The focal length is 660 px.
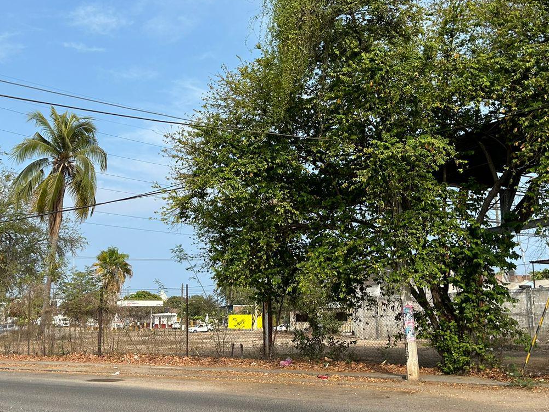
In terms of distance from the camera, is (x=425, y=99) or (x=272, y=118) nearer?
(x=425, y=99)

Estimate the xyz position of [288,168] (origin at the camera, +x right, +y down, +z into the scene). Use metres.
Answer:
(0.37, -0.99, 17.66)

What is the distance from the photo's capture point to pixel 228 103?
60.4ft

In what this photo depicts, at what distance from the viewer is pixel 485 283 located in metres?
15.9

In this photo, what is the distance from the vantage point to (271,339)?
20.6 meters

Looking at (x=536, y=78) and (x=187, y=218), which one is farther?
(x=187, y=218)

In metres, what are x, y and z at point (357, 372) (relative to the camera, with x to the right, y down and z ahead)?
(2.11, 4.23, 17.31)

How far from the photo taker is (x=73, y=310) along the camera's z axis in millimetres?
23434

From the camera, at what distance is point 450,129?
52.6 ft

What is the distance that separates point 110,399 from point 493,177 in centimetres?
1078

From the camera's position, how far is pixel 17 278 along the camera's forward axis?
1137 inches

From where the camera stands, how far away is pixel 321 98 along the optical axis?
55.4ft

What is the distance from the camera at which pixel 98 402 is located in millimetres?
11421

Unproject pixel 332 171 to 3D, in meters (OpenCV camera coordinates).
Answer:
(1.54, -0.91, 17.50)

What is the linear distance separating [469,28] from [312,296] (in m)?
8.29

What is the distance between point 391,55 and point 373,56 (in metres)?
0.47

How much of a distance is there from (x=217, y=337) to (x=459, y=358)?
8.85 m

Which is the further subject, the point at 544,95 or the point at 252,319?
the point at 252,319

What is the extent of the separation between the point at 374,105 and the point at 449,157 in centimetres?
224

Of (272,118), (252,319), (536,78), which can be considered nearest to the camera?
(536,78)

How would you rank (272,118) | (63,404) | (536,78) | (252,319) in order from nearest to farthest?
1. (63,404)
2. (536,78)
3. (272,118)
4. (252,319)

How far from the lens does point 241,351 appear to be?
21498 mm

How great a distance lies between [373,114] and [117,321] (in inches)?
512
